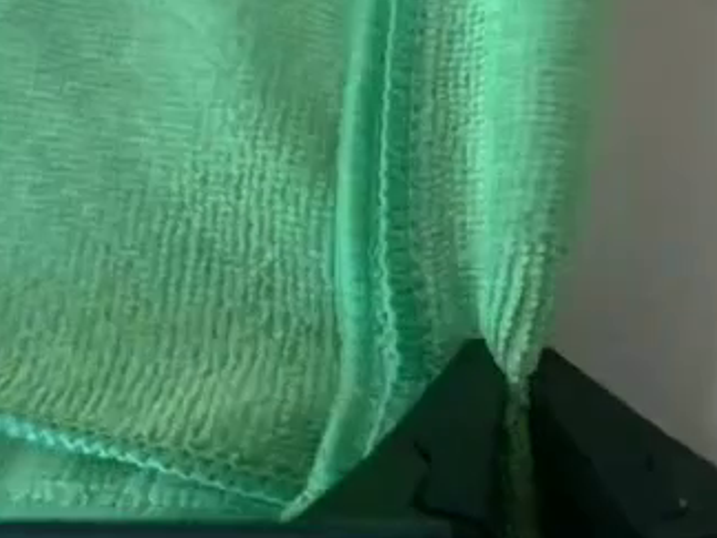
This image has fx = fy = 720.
Q1. What's the depth of the point at 315,149 in this frame?
A1. 0.113 m.

Q2. Depth to the point at 700,284, please.
A2. 0.107 m.

Q3. Tell me how far into the scene the point at 346,211 sits, measured from the camera.
A3. 0.109 m.

Q4. I'd like the distance from the camera to the point at 527,153.
A4. 0.100 m.

Q5. How far does the point at 574,532 lie from the point of view of this shot?
A5. 0.074 m.

Q6. Tell me how far it is between the point at 700,284 and the point at 527,153.
A6. 0.036 m.

Q7. Tell me how far it is between the point at 25,426 and the point at 574,532.
A7. 0.078 m.

Q8. Find the depth of the point at 175,1.
A8. 0.123 m.

